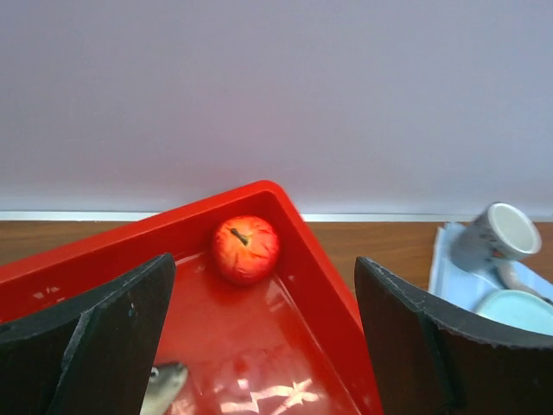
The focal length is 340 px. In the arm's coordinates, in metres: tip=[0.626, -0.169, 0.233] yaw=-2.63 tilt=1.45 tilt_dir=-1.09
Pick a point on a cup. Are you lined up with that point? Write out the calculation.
Cup: pixel (502, 235)
Going straight down, the gripper lands at: (207, 357)
Offset right in the image ~ 0.313 m
Offset up in the image ~ 0.132 m
Image right, in the arm's axes = (cos(yaw), sin(yaw)) = (cos(-2.63), sin(-2.63)) = (-0.872, -0.490)
Image up, in the arm's axes = (-sin(yaw), cos(yaw)) = (0.490, -0.872)
Move = offset right * image right + offset up * image up = 0.313 * (-0.872, -0.490) + 0.132 * (0.490, -0.872) = (-0.208, -0.268) m
New position = tip + move = (0.626, -0.169) + (-0.208, -0.268) = (0.418, -0.437) m
Distance to move = sqrt((-0.208)**2 + (-0.268)**2) = 0.339 m
Lined up (within 0.02 m)? 0.339 >= 0.02, so no
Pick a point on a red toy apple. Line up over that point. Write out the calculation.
Red toy apple: pixel (246, 245)
Going straight down, the gripper lands at: (207, 357)
Offset right in the image ~ 0.018 m
Offset up in the image ~ 0.086 m
Image right, in the arm's axes = (cos(yaw), sin(yaw)) = (cos(-2.63), sin(-2.63)) = (-0.872, -0.490)
Image up, in the arm's axes = (-sin(yaw), cos(yaw)) = (0.490, -0.872)
Move = offset right * image right + offset up * image up = 0.018 * (-0.872, -0.490) + 0.086 * (0.490, -0.872) = (0.026, -0.084) m
New position = tip + move = (0.626, -0.169) + (0.026, -0.084) = (0.652, -0.253) m
Distance to move = sqrt(0.026**2 + (-0.084)**2) = 0.088 m
Lined up before the move (within 0.02 m)? 0.088 >= 0.02, so no
